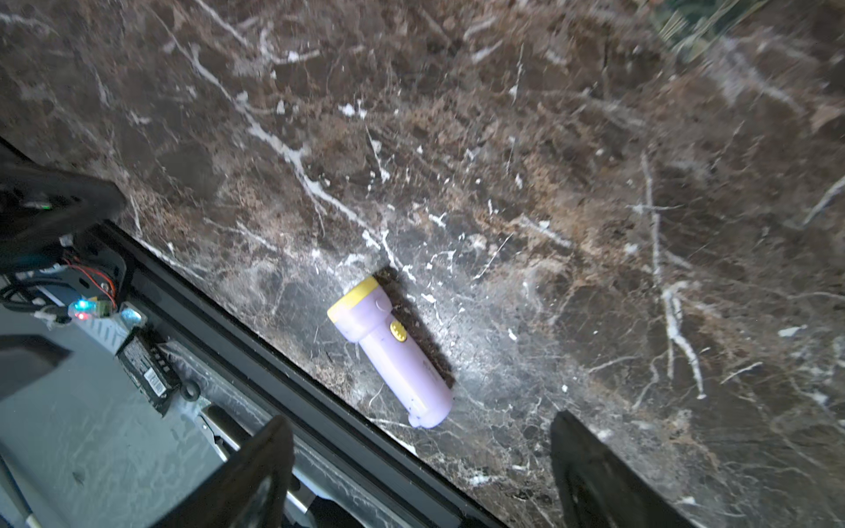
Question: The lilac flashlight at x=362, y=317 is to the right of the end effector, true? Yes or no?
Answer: No

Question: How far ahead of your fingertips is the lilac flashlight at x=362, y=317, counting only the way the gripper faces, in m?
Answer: 0.117 m forward.

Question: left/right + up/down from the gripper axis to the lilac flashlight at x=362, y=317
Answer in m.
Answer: 0.045 m left, then 0.045 m down.

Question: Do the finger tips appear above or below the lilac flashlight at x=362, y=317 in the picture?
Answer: Below.

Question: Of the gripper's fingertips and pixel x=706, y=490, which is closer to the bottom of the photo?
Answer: Pixel x=706, y=490.

